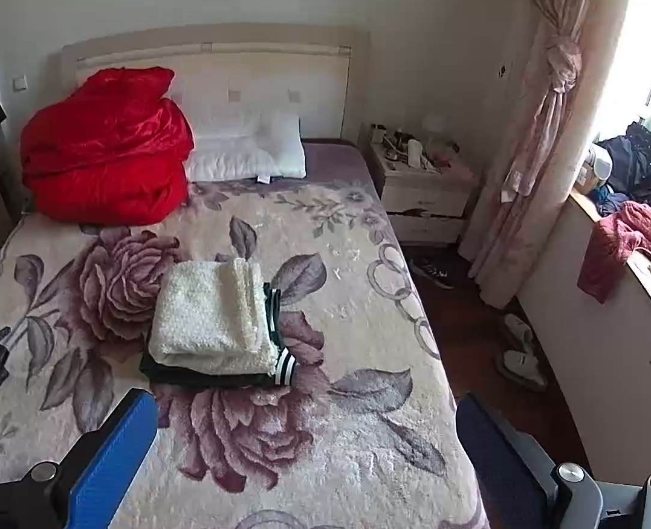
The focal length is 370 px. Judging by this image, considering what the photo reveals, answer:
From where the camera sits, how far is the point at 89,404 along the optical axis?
0.78 m

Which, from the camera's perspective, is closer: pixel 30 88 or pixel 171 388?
pixel 171 388

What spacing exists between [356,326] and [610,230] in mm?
1172

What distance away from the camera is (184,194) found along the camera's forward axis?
1454 millimetres

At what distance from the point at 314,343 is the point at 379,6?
1.75m

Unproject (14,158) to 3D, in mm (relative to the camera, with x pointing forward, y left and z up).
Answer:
(1792, 2082, 763)

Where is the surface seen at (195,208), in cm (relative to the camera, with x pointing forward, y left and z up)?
(144.5, 52.6, 23.3)

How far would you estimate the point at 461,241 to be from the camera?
221.1cm

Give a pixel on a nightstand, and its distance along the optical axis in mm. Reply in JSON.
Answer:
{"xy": [422, 191], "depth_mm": 1961}

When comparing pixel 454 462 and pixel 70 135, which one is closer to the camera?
pixel 454 462

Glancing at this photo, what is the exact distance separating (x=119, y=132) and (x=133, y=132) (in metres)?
0.06

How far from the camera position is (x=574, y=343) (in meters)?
1.44

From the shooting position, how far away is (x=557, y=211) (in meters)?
1.52

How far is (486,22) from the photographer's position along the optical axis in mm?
1715

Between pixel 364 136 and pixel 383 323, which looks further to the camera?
pixel 364 136

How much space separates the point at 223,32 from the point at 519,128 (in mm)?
1511

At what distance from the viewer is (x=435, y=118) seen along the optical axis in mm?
2010

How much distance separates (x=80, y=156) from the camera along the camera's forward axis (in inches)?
43.80
